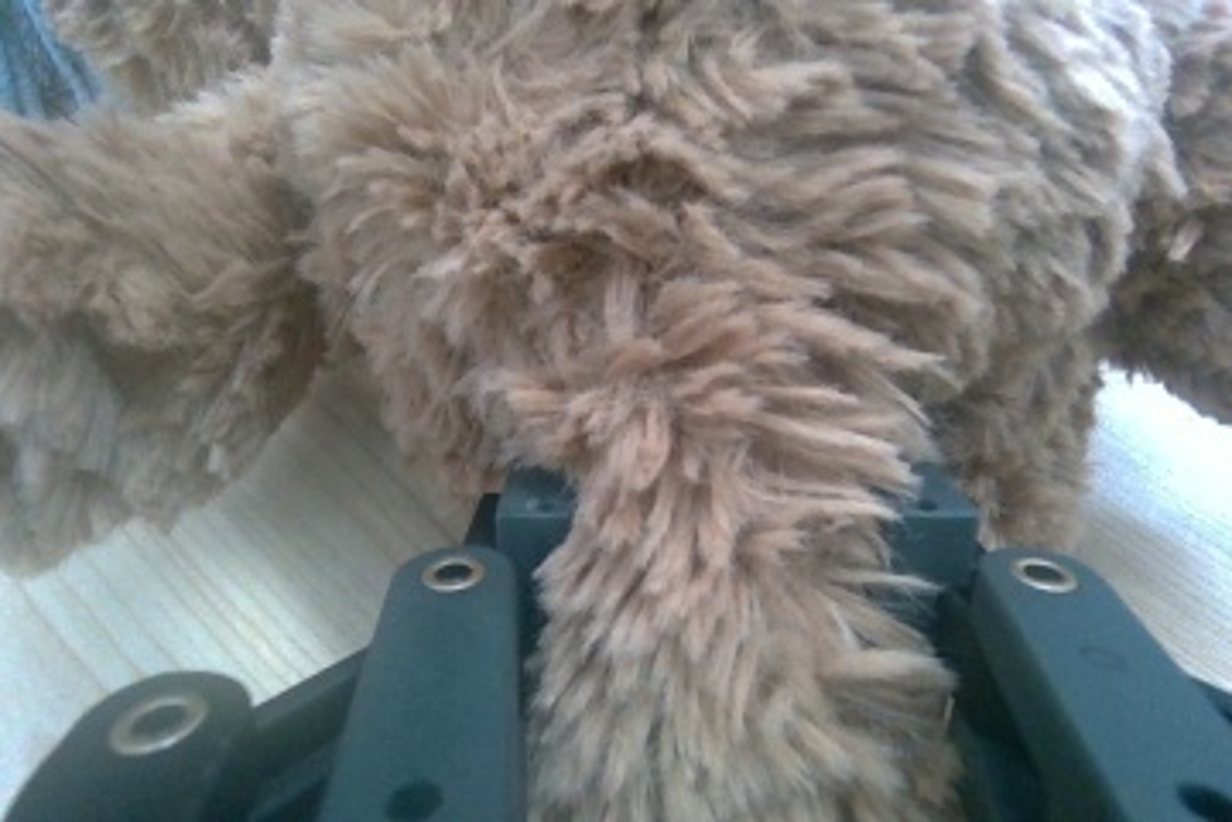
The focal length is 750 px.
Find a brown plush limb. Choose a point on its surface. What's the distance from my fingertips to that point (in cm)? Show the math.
Where the fingertips would meet: at (697, 453), depth ≈ 11.2 cm
Brown plush limb: at (118, 347), depth ≈ 9.2 cm
Ahead = object depth - fingertip depth = 9.2 - 11.2 = -2.0 cm
Right of the fingertips ≈ -7.4 cm
Down from the fingertips ≈ -1.4 cm
Straight-line distance = sqrt(ahead^2 + right^2 + down^2) = sqrt((-2.0)^2 + (-7.4)^2 + (-1.4)^2) = 7.8 cm
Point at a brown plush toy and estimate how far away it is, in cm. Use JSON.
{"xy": [734, 251], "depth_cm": 7.3}
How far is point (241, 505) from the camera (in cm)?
14.2
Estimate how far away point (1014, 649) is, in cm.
6.3
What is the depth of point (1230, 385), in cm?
9.5
